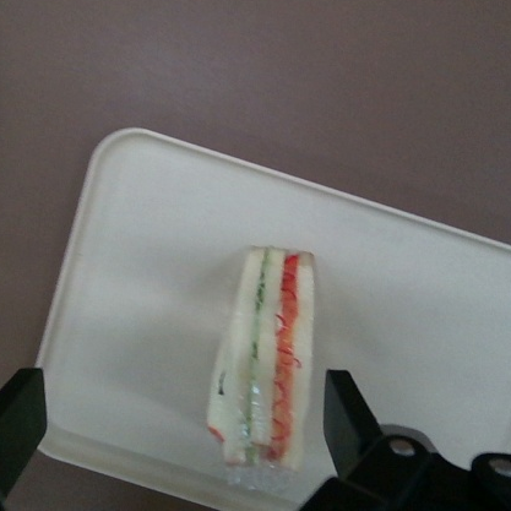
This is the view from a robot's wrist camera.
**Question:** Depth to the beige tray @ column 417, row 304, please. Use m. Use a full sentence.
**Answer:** Measured from the camera, the beige tray @ column 417, row 304 is 0.35 m away.

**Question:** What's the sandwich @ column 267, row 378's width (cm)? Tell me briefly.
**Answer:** The sandwich @ column 267, row 378 is approximately 6 cm in width.

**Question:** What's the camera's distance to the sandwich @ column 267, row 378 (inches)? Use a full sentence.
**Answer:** The estimated depth of the sandwich @ column 267, row 378 from the camera is 12 in.

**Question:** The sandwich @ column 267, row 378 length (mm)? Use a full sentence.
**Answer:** Based on the photo, the length of the sandwich @ column 267, row 378 is estimated at 142 mm.

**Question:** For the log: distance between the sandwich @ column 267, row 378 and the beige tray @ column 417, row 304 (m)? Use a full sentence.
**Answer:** Between the sandwich @ column 267, row 378 and the beige tray @ column 417, row 304, the distance is 0.13 m.

